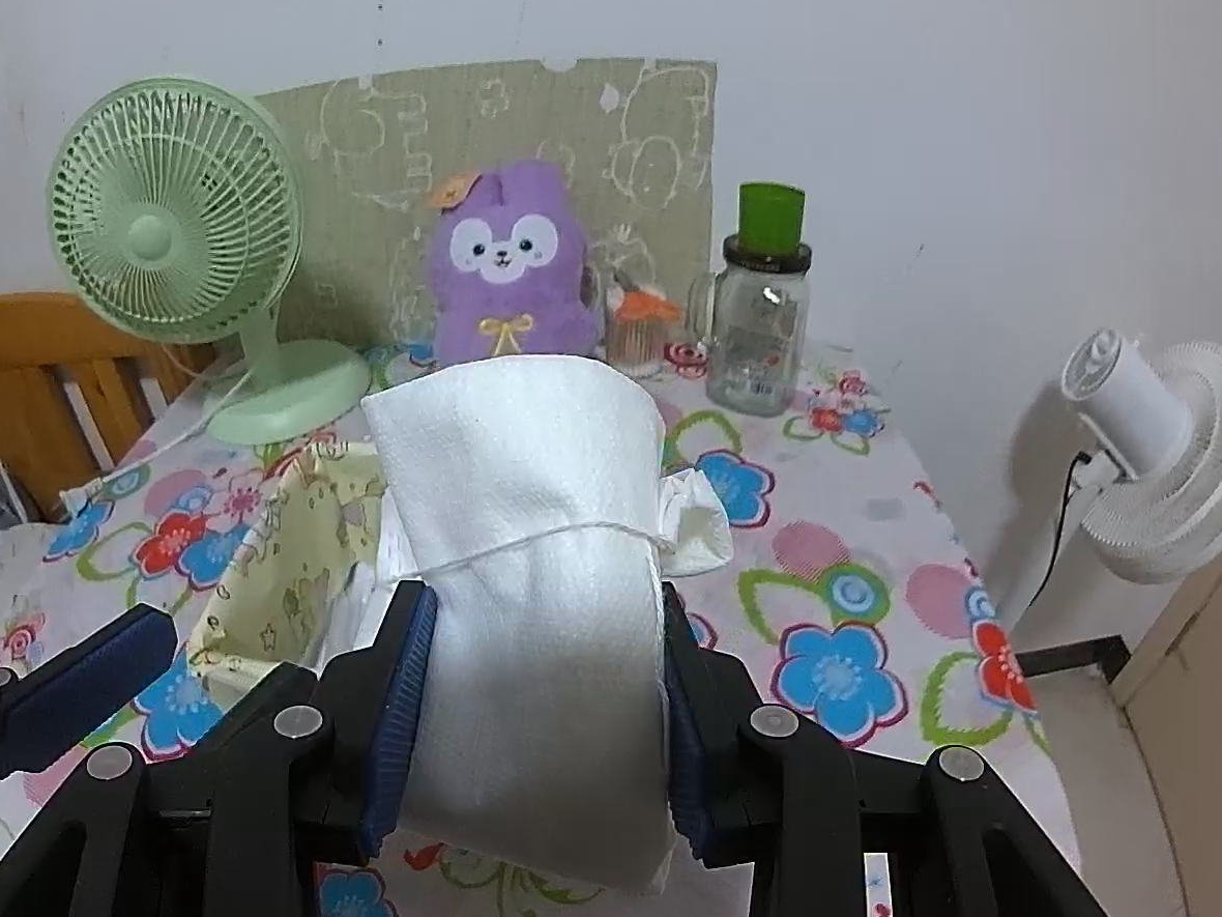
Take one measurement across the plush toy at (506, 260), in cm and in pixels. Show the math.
Real size ≈ 13.4 cm
Endpoints: (429, 267), (584, 254)
Size in pixels = √((584 − 429)² + (267 − 254)²) = 156 px
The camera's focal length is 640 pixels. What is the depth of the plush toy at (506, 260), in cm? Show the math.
Depth = focal length × real size / size in pixels = 640 × 13.4 / 156 = 55.0 cm
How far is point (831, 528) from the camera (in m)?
0.40
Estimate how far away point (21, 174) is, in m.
0.56
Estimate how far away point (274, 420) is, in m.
0.54
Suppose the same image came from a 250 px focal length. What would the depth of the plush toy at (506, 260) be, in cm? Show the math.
Depth = focal length × real size / size in pixels = 250 × 13.4 / 156 = 21.5 cm
